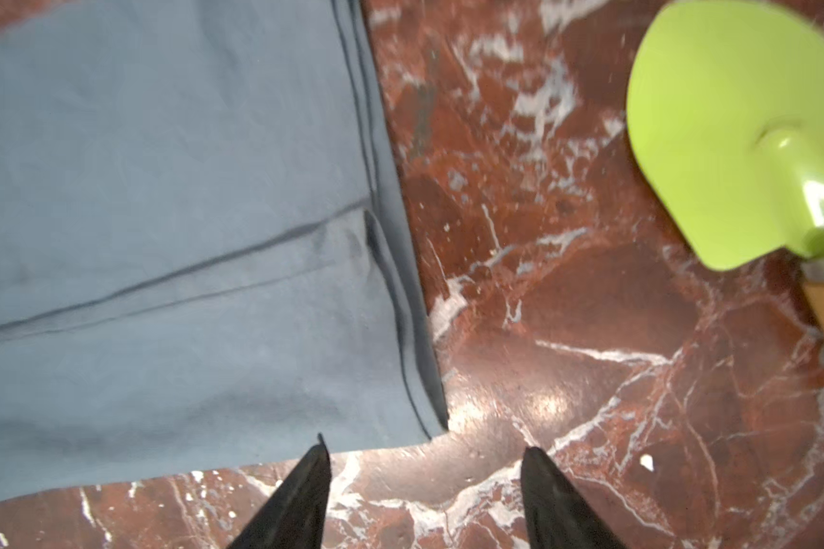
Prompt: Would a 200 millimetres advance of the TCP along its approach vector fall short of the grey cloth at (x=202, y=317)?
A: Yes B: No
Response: B

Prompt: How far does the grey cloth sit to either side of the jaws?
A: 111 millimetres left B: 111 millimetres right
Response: A

